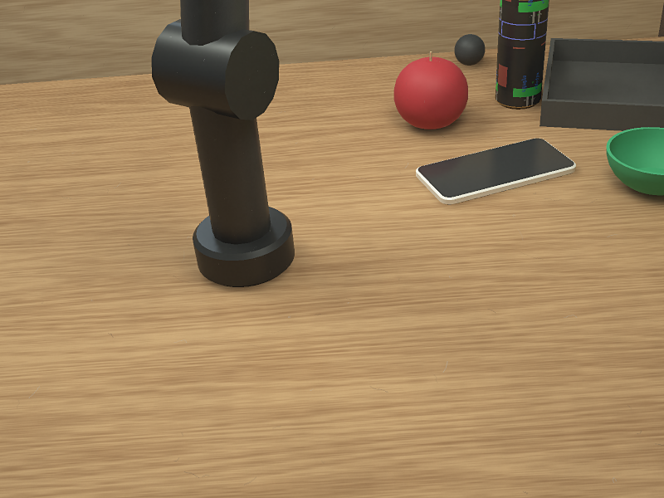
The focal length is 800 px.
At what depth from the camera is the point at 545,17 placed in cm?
87.7

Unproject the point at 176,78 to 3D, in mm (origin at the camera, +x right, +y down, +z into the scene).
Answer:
(-116, -128, 598)

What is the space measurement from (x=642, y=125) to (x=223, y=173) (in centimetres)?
48.2

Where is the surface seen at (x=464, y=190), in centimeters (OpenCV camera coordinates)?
(12.9, -5.7, 77.6)

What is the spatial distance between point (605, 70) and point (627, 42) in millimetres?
45

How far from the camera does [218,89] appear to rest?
579 mm

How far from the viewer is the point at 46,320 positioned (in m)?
0.667

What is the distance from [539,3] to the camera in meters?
0.860

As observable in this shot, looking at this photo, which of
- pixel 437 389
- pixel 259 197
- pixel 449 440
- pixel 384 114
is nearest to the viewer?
pixel 449 440

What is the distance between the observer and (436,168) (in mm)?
815

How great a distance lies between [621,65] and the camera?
1.009m

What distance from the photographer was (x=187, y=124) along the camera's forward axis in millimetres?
963

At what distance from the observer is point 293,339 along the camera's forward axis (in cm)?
62.6

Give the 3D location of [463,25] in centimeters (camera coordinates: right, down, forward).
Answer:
(22.6, -38.4, 137.2)

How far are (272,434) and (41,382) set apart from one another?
0.626ft

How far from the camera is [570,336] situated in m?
0.607

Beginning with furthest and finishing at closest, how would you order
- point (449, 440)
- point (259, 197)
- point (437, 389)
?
point (259, 197) → point (437, 389) → point (449, 440)

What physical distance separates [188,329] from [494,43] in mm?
946

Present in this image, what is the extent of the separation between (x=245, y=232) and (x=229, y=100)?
0.131m

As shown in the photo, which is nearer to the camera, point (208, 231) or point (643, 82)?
point (208, 231)

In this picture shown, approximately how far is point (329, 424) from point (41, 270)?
33.3 cm

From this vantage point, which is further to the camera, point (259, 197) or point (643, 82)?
point (643, 82)
